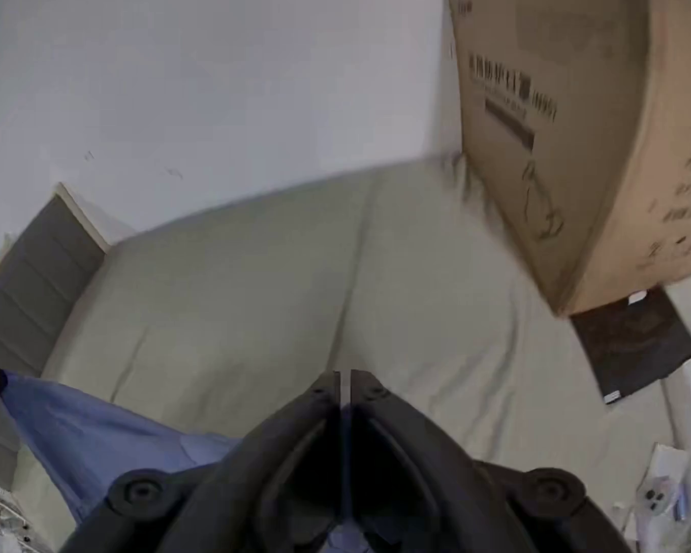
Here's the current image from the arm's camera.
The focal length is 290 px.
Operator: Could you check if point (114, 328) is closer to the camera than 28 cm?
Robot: No
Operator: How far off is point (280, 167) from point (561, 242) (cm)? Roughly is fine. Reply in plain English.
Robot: In the real scene, point (561, 242) and point (280, 167) are separated by 77 cm, point to point.
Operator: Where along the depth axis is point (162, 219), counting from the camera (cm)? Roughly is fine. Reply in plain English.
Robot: Seen from the camera, point (162, 219) lies at a depth of 97 cm.
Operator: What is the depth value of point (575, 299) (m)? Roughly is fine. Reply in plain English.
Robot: Seen from the camera, point (575, 299) lies at a depth of 0.36 m.
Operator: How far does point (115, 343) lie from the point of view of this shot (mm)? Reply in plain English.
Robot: Looking through the camera, point (115, 343) is about 607 mm away.
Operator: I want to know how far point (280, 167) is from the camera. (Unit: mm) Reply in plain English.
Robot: From where the picture was taken, point (280, 167) is about 836 mm away.
